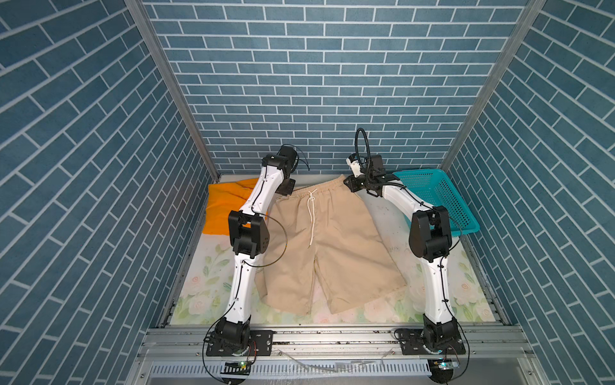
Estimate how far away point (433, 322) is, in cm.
65.8
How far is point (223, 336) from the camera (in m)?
0.660
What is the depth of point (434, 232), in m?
0.611
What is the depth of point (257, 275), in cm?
88.3
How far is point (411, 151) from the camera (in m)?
1.177
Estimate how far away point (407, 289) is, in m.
0.865
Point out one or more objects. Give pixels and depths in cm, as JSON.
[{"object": "white vented cable duct", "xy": [269, 369], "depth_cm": 71.2}, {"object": "aluminium base rail", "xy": [300, 355], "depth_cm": 73.8}]
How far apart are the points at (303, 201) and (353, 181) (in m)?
0.234
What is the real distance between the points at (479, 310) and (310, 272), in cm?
60.5
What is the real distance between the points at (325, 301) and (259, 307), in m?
0.235
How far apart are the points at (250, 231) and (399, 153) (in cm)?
85.6
